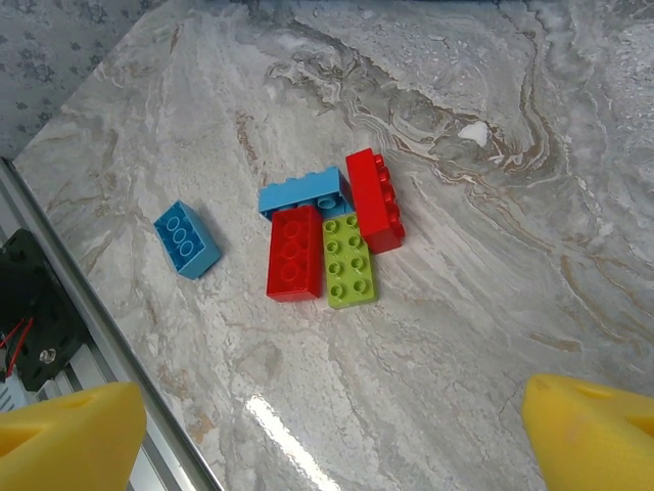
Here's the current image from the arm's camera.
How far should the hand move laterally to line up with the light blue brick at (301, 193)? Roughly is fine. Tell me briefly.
It comes to 2 cm to the left.
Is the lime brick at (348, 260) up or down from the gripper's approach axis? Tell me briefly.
You'd move down.
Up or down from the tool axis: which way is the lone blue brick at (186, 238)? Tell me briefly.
It's down in the gripper's frame.
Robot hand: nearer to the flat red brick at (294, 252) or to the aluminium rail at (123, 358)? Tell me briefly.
Closest is the flat red brick.
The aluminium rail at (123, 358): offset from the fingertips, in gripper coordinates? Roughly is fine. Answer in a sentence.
It's 17 cm to the left, 15 cm down and 19 cm forward.
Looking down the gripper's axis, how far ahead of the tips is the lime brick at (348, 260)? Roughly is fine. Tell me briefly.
17 cm or so.
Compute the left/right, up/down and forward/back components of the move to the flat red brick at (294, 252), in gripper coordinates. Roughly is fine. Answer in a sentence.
Move the gripper 2 cm to the left, 5 cm down and 19 cm forward.
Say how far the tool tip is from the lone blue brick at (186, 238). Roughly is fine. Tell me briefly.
It measures 26 cm.
